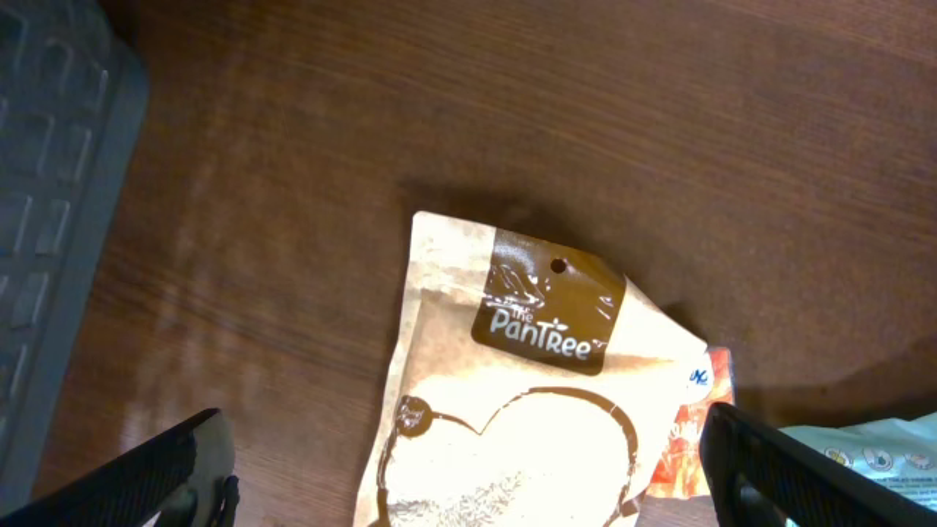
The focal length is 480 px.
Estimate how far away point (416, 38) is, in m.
0.278
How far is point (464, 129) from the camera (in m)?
0.275
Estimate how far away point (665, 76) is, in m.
0.273
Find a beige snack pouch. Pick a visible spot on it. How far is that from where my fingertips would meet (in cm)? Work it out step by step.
Where the fingertips would meet: pixel (465, 433), depth ~ 9.5 cm
Beige snack pouch: pixel (542, 363), depth ~ 24.5 cm
Ahead = object depth - fingertip depth = 24.5 - 9.5 = 15.0 cm
Right of the fingertips ~ 3.8 cm
Down from the fingertips ~ 1.7 cm
Distance = sqrt(ahead**2 + right**2 + down**2) = sqrt(15.0**2 + 3.8**2 + 1.7**2) = 15.6 cm
